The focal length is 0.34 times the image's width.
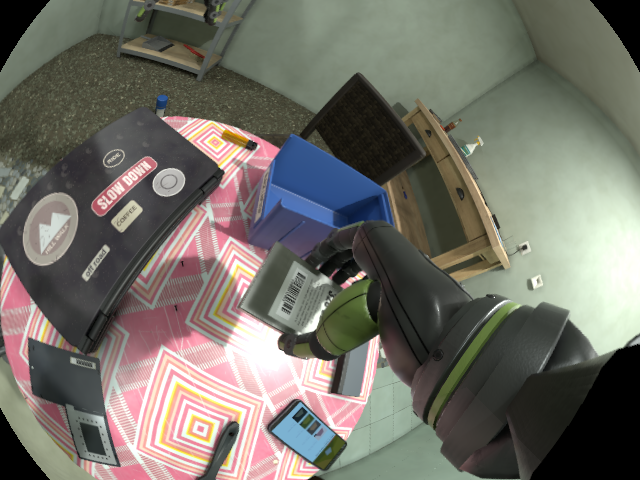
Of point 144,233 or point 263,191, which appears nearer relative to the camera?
point 144,233

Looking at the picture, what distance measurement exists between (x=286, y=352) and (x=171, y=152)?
322 mm

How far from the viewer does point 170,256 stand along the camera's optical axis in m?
0.250

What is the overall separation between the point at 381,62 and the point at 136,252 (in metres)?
2.210

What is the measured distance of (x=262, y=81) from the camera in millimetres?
1643

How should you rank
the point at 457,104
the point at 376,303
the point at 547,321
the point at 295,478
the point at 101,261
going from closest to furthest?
the point at 547,321
the point at 376,303
the point at 101,261
the point at 295,478
the point at 457,104

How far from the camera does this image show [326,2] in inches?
38.47

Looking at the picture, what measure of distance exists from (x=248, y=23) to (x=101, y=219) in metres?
2.036

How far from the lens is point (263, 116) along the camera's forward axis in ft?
4.847

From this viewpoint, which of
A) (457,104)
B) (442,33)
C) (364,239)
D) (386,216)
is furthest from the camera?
(457,104)

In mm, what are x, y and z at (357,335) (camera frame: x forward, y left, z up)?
(96, -18, -46)

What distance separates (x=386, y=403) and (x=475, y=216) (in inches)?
51.09

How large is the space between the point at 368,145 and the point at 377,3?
158.7 cm

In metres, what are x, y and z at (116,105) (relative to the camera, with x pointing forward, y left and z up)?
(0.716, 1.236, 0.817)

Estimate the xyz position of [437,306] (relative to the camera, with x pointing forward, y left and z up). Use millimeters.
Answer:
(67, -42, -24)

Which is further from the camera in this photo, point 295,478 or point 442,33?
point 442,33

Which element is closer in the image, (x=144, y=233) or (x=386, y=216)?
(x=144, y=233)

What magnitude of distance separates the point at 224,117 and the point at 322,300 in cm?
151.3

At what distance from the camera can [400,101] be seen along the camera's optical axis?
71.70 inches

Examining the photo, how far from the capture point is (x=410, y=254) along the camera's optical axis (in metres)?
0.099

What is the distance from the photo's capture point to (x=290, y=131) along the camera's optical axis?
1.606 meters

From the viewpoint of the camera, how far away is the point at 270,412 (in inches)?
9.46

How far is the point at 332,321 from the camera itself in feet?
0.335
